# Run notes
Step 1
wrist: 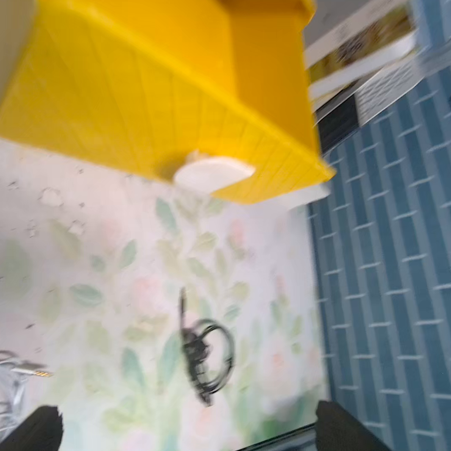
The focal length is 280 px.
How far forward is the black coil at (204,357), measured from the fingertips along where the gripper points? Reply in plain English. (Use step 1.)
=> 20.6 centimeters more.
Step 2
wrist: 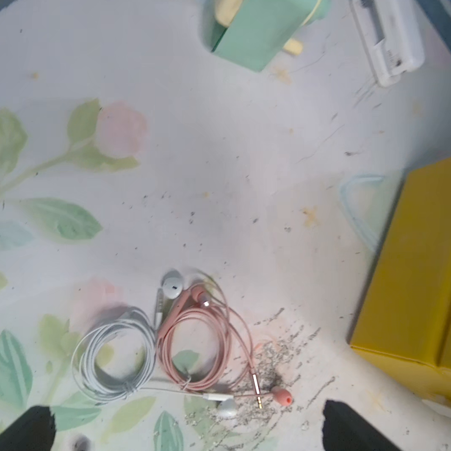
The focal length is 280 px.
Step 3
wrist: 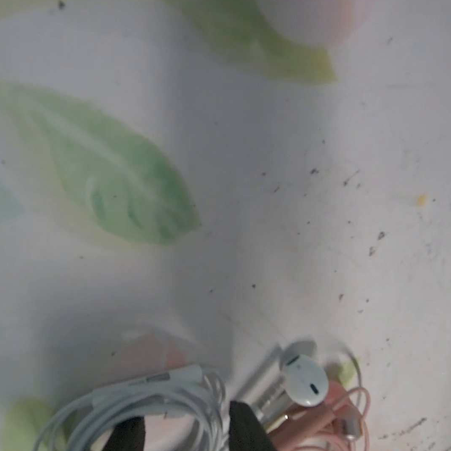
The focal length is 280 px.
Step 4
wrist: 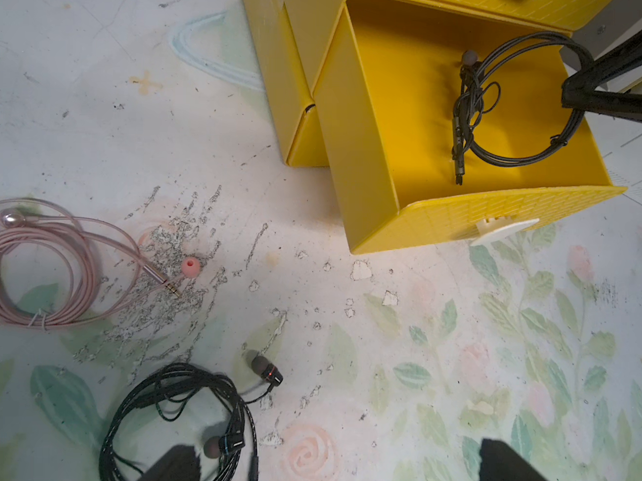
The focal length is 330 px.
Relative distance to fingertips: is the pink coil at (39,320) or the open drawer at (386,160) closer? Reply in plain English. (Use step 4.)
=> The nearer one: the open drawer.
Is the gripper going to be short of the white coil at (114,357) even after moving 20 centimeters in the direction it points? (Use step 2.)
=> nope
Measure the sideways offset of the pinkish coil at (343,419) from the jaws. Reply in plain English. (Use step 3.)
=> 6.1 centimeters right to line up with the pinkish coil at (343,419).
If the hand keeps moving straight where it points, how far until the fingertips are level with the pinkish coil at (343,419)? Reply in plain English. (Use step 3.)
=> About 0.8 centimeters, forward only.
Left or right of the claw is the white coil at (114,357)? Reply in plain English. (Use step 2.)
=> Left, no doubt.
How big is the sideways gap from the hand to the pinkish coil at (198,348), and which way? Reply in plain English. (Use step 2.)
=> 1.0 centimeters right.
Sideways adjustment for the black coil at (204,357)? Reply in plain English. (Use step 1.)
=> Probably 2.4 centimeters right.
